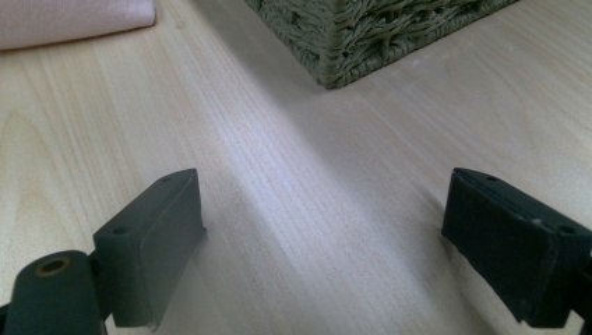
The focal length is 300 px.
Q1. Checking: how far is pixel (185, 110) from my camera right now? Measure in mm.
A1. 124 mm

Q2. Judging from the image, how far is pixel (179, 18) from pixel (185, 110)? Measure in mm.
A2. 60 mm

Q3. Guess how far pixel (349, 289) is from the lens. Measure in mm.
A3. 90 mm

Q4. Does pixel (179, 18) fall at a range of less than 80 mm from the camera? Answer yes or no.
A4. no

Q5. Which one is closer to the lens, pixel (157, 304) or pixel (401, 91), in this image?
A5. pixel (157, 304)

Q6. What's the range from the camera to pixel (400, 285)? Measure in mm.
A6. 90 mm

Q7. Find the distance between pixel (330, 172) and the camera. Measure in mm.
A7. 109 mm

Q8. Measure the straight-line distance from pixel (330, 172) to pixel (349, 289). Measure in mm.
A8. 40 mm

